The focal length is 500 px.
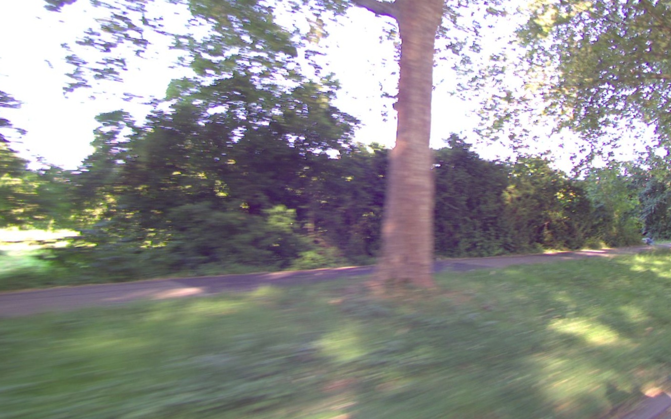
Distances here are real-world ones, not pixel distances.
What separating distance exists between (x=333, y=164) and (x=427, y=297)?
10684 mm

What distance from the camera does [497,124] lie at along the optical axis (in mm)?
20720

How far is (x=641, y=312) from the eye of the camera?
273 inches

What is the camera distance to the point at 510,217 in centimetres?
1989

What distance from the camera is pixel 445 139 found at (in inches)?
766

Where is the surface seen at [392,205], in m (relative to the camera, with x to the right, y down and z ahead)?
(0.94, -0.06, 8.27)

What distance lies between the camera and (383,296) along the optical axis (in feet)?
24.4

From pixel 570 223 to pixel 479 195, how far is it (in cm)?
727

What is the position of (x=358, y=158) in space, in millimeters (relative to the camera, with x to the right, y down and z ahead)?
(791, -1664, 17090)

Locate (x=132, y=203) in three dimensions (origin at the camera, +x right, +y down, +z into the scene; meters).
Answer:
(-5.48, -0.14, 13.72)

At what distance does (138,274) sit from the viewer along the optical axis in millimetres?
10654

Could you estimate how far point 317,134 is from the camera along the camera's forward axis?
14.0 metres

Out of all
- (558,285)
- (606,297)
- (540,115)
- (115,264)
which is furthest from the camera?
(540,115)

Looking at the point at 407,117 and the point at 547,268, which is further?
the point at 547,268

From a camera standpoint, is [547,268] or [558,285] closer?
[558,285]

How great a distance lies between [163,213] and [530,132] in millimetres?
15043

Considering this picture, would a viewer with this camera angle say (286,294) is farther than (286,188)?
No

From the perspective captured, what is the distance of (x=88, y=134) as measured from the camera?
14510mm

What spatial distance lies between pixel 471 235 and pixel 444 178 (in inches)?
124

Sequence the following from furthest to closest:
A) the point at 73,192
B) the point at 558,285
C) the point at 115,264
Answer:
the point at 73,192 > the point at 115,264 > the point at 558,285

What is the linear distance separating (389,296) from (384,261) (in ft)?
2.75

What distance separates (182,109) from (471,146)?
10.4m

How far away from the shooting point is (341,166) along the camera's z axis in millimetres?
16686
